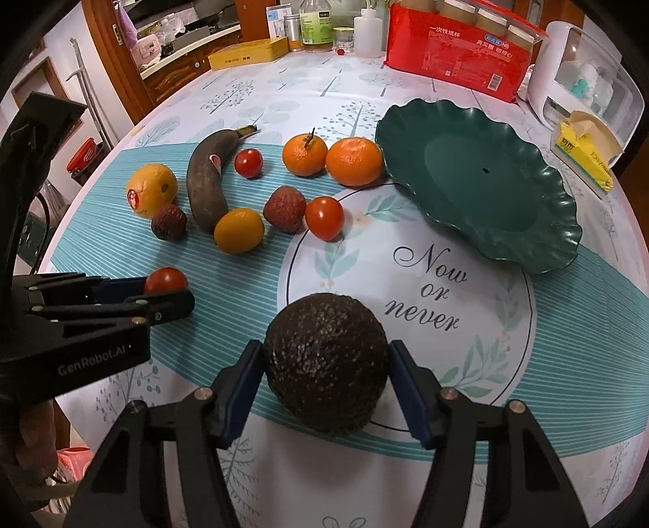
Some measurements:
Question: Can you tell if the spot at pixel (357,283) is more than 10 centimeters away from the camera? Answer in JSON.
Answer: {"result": true}

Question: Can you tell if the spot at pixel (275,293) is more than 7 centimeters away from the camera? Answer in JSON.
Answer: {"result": true}

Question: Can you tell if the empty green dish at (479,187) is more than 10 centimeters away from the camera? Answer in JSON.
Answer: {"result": true}

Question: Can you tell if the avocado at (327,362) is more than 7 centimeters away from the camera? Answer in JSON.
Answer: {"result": true}

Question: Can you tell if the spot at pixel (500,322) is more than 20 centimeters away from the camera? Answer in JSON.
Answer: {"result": false}

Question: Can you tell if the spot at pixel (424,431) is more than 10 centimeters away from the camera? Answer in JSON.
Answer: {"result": false}

